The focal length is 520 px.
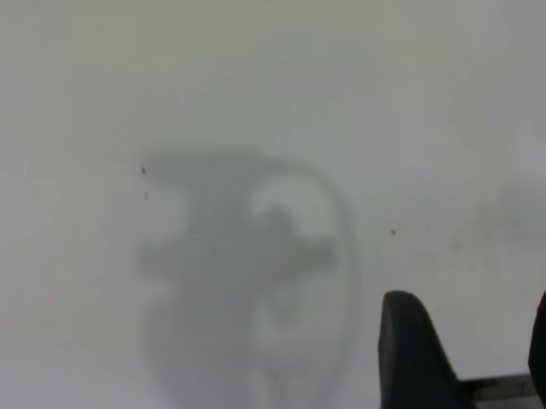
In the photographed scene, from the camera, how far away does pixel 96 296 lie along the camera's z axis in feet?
1.439

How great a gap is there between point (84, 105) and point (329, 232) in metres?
0.228

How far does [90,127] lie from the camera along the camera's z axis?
0.429 meters

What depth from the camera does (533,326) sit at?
18.08 inches

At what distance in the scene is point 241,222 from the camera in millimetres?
442

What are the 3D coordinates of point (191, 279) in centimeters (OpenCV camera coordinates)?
(-7.4, 5.9, 44.3)

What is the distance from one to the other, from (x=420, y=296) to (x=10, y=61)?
1.280 feet

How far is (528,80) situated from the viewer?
44.8 centimetres

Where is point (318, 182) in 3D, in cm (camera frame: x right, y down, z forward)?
(3.4, -2.4, 44.4)

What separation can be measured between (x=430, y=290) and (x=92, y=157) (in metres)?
0.307

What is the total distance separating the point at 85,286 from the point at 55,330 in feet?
0.144

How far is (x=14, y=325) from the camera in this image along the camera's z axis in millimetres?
435

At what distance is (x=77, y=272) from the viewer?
1.432ft

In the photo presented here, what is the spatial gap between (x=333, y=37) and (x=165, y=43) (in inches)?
5.43

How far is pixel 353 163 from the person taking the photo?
17.50 inches

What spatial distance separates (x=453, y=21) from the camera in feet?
1.446

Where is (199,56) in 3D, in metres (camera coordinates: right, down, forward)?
(-0.065, -0.127, 0.430)

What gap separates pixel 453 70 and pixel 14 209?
0.381m
